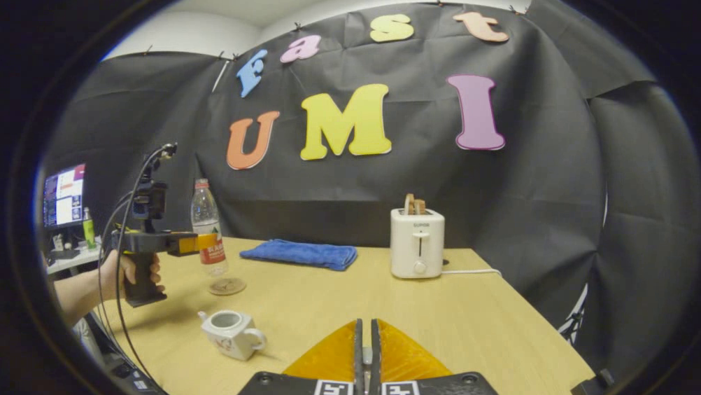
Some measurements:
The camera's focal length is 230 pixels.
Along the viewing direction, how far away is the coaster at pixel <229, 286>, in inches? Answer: 16.1in or so.
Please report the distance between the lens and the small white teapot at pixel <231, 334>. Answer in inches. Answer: 7.1in or so.
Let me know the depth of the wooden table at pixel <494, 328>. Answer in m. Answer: I'd estimate 0.218m.
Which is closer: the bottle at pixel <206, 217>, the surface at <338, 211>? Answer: That's the bottle at pixel <206, 217>.
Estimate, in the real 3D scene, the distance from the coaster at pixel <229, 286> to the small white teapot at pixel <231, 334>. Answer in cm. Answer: About 27.2cm apart.
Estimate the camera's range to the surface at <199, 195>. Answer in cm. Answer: Approximately 35.0cm.
